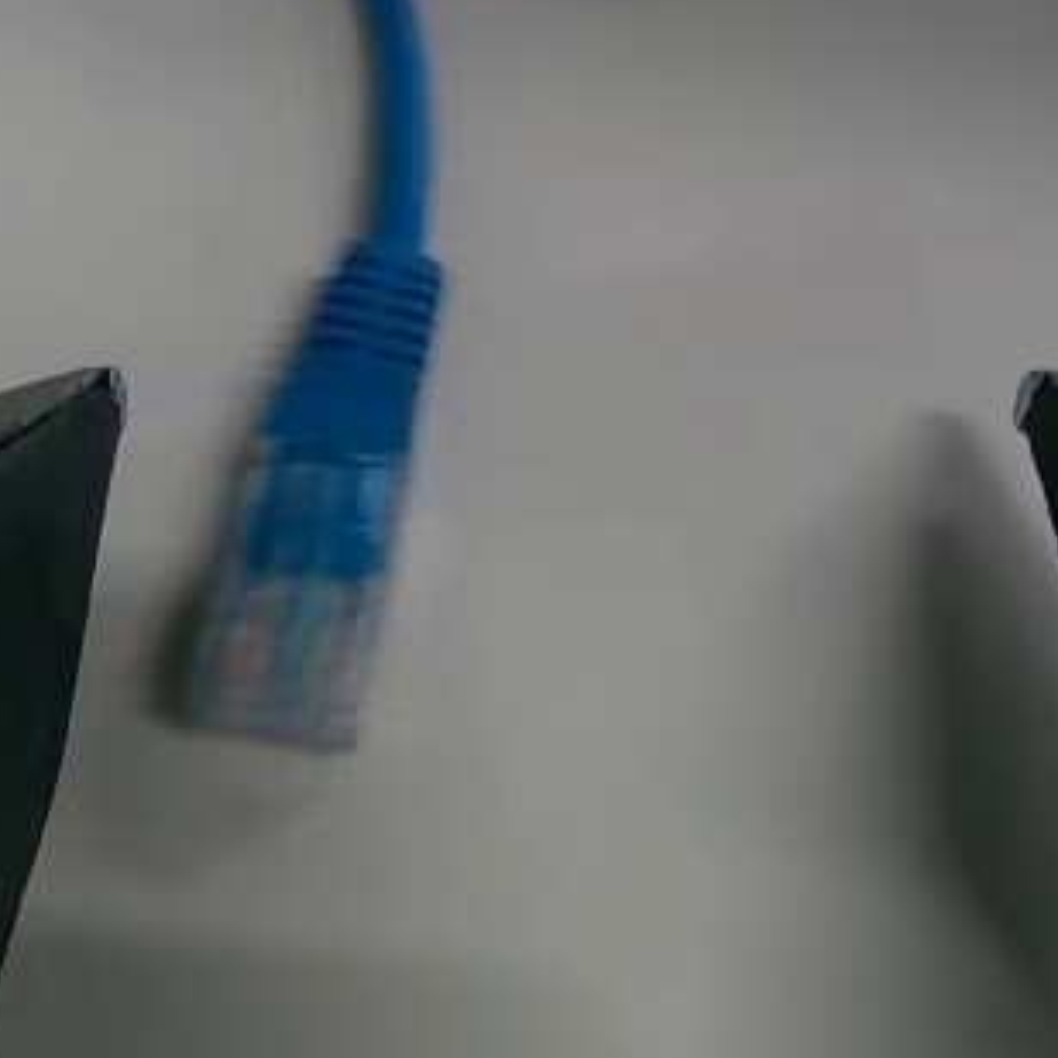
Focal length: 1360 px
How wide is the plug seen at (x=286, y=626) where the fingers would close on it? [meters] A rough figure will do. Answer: 0.01 meters
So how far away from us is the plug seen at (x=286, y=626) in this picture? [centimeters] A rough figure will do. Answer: 9 centimeters
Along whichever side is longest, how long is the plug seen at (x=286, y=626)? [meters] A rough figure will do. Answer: 0.04 meters
